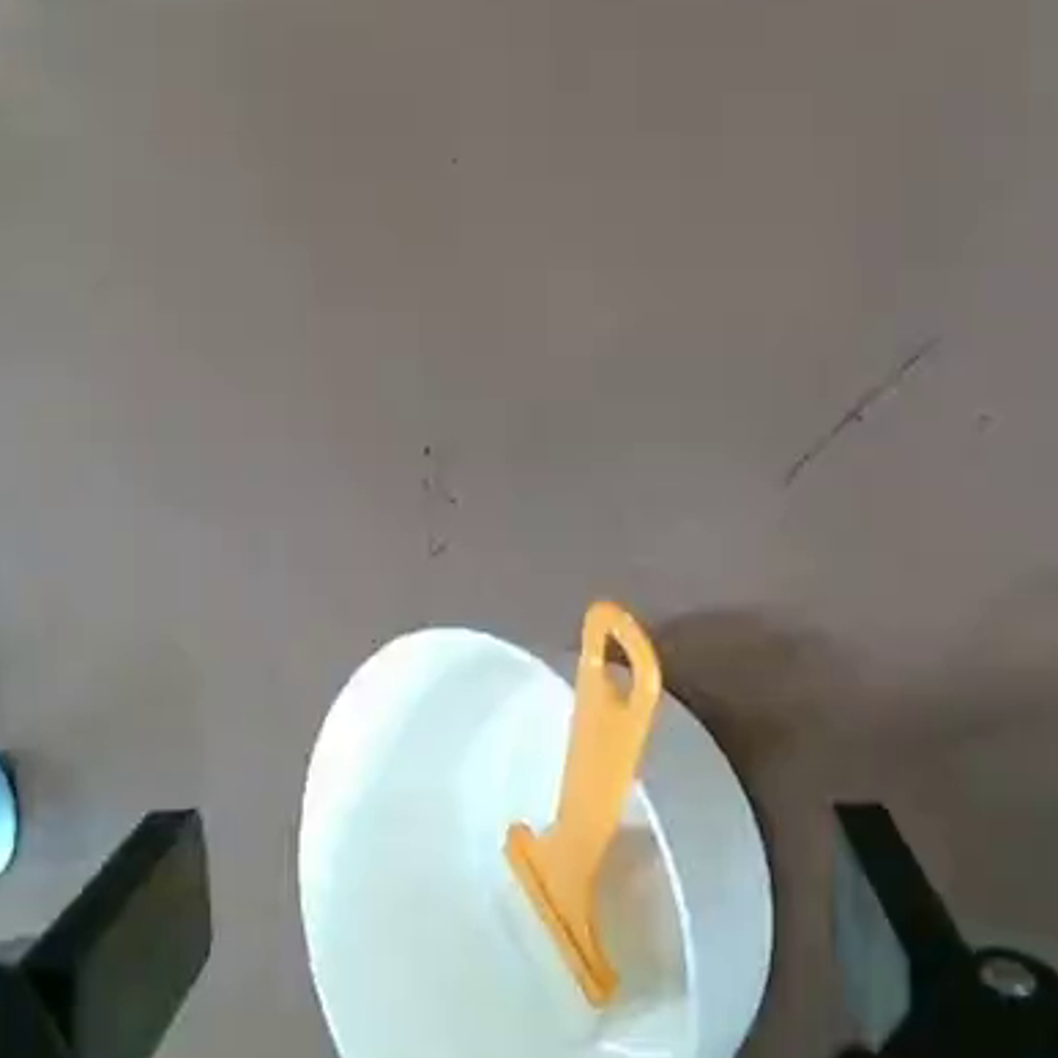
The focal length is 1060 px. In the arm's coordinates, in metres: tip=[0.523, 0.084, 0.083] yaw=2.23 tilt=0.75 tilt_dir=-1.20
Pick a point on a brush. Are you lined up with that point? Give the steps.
Brush: at (589, 794)
Spot straight below the gripper: (820, 728)
Offset right in the picture ≈ -0.025 m
Offset up in the picture ≈ -0.010 m
Picture right, in the arm's axes = (cos(yaw), sin(yaw)) = (cos(2.23), sin(2.23)) = (-0.612, 0.790)
Picture up, in the arm's axes = (-sin(yaw), cos(yaw)) = (-0.790, -0.612)
Move = offset right * picture right + offset up * picture up = -0.025 * (-0.612, 0.790) + (-0.010) * (-0.790, -0.612) = (0.023, -0.014) m
Target = tip + move = (0.523, 0.084) + (0.023, -0.014) = (0.546, 0.070) m
Length of the move = sqrt(0.023^2 + (-0.014)^2) = 0.027 m
Lined up (within 0.02 m)? 0.027 >= 0.02, so no
